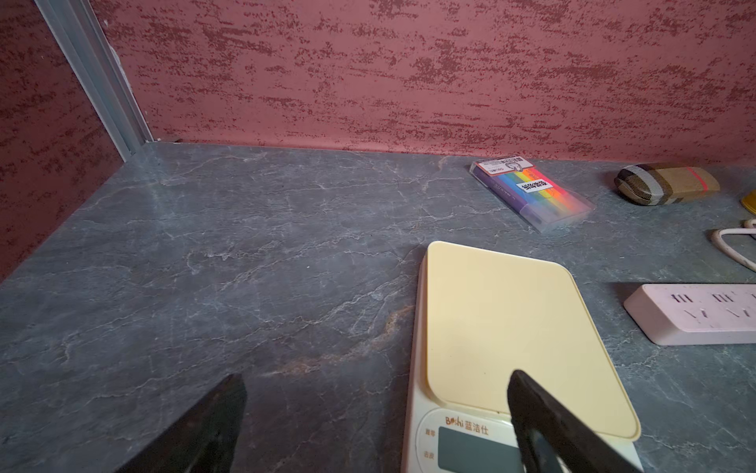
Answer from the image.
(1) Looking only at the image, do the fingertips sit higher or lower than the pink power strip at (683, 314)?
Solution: The fingertips are lower in the image.
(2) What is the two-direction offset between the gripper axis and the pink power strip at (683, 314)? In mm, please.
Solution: Shift 256 mm to the right and 67 mm down.
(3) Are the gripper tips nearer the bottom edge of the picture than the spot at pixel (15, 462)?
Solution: No.
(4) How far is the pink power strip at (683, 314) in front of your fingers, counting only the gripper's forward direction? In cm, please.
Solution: It's 10.6 cm.
